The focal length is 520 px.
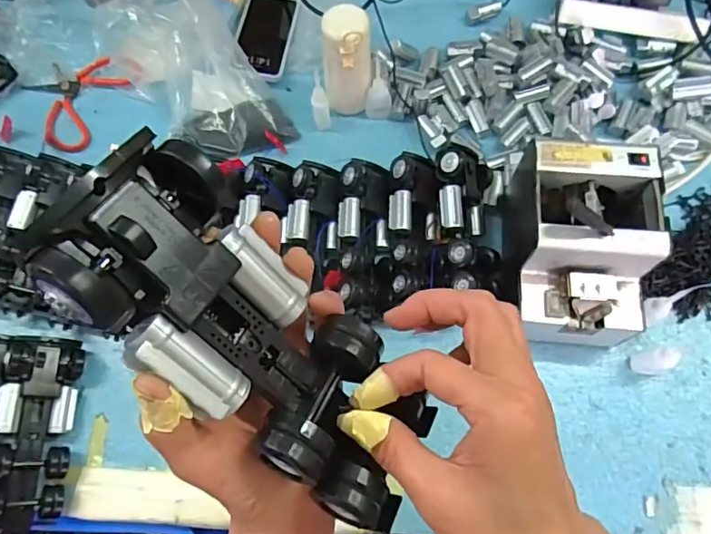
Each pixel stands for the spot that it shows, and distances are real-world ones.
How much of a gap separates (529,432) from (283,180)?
502 millimetres

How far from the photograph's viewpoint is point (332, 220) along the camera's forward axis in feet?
2.119

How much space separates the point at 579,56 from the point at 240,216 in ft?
1.657

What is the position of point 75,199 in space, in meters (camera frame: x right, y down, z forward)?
(-0.099, -0.024, 0.184)

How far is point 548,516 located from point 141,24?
0.812 metres

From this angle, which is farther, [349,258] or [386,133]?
[386,133]

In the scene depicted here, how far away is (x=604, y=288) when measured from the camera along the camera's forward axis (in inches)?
20.61

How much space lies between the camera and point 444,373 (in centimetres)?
21.7

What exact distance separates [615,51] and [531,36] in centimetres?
11.3

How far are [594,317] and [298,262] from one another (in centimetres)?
39.9

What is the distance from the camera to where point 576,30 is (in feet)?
2.377

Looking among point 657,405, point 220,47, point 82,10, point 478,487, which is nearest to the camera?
point 478,487

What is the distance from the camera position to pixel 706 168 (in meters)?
0.670

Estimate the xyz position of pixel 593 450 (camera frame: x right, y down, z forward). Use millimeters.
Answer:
(255, 197, 567)

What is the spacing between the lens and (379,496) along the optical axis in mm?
233

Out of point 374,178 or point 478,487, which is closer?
point 478,487

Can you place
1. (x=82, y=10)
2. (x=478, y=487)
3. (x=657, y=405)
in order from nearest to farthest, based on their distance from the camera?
(x=478, y=487) → (x=657, y=405) → (x=82, y=10)

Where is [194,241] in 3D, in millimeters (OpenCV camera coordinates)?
(-64, -10, 208)

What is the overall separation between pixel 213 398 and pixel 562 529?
14.6 cm

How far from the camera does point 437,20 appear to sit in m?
0.771

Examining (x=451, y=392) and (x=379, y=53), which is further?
(x=379, y=53)

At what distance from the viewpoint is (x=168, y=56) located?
27.37 inches

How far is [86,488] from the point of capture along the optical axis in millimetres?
560
